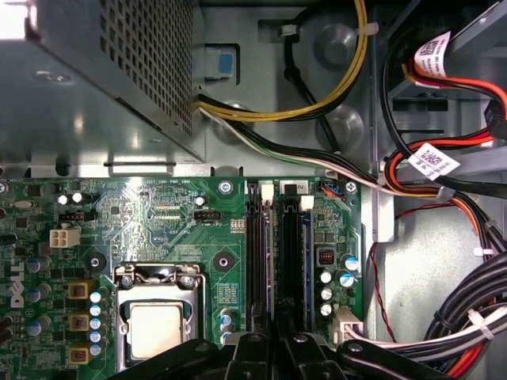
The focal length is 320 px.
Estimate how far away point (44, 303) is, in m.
0.181
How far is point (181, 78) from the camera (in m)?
0.131
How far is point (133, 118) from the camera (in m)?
0.084
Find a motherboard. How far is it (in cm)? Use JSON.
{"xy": [122, 269], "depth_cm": 17.9}
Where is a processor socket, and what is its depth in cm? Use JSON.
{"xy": [161, 297], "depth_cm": 17.6}
